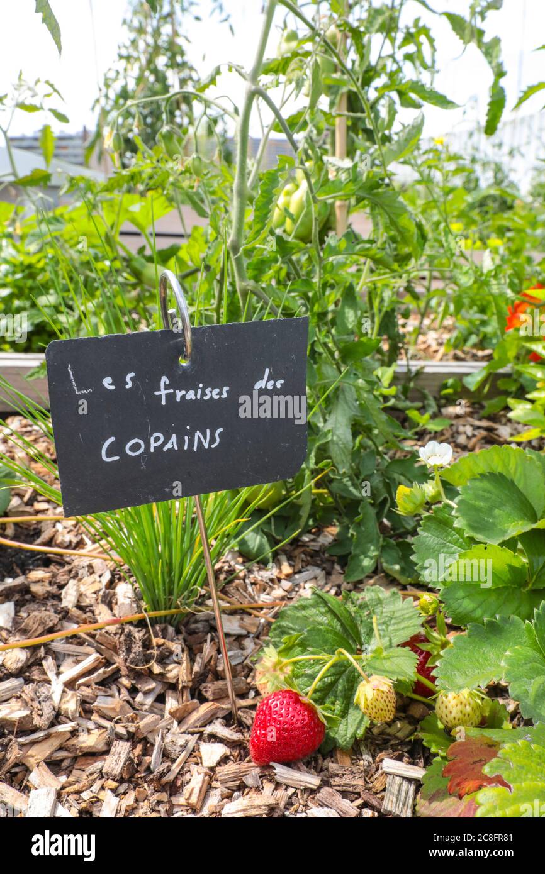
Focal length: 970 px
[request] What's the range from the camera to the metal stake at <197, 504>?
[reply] 0.453 m
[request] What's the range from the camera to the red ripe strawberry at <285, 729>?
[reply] 0.448 m
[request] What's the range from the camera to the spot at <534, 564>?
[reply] 0.475 m
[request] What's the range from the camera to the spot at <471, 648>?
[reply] 0.429 m
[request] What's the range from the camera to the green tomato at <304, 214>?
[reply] 0.607 m
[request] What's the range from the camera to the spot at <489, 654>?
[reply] 0.426 m
